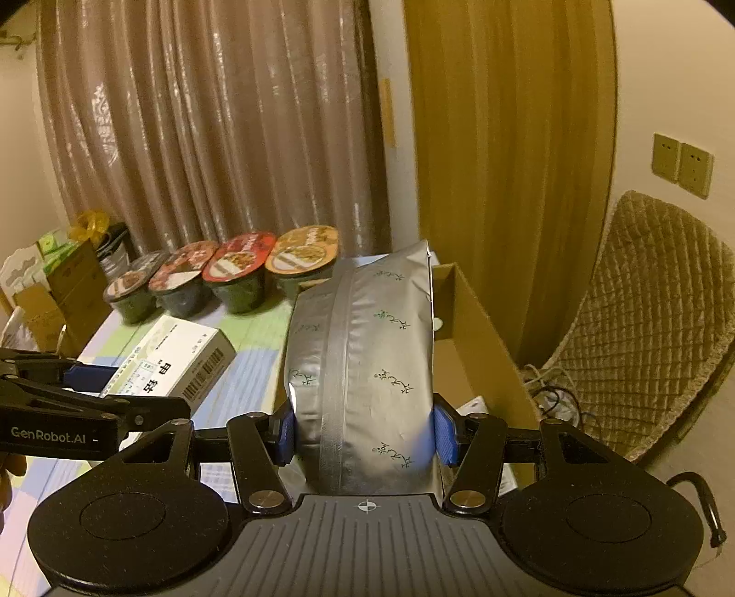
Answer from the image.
> If you measured from the camera, would pixel <346, 554> or pixel <566, 134> be closer?
Pixel <346, 554>.
> Please compare pixel <572, 307> and pixel <570, 123> and say which is nearer to the camera.
Pixel <570, 123>.
> distance pixel <566, 134> and pixel <155, 208>
171.2 centimetres.
> distance from camera to pixel <355, 410>?
11.7 centimetres.
